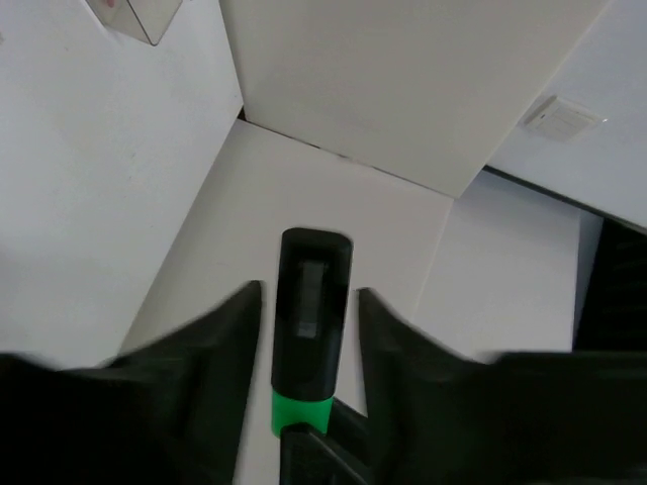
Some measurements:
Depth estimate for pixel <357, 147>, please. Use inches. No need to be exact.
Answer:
Approx. 36 inches
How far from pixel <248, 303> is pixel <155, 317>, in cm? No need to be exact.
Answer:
Approx. 84 centimetres
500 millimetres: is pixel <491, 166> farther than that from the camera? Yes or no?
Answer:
Yes
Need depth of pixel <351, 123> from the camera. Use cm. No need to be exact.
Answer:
Approx. 84 centimetres
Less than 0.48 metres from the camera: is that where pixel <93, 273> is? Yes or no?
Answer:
No
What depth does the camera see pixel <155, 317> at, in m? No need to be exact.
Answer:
Approx. 0.87 metres
